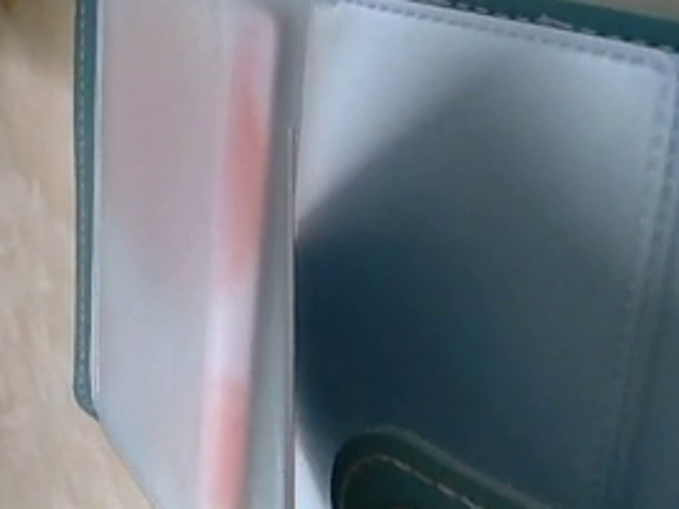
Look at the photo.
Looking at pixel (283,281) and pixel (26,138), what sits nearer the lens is pixel (283,281).
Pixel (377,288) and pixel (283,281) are 2.0 centimetres apart.
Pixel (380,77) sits 12.0 centimetres from the camera.
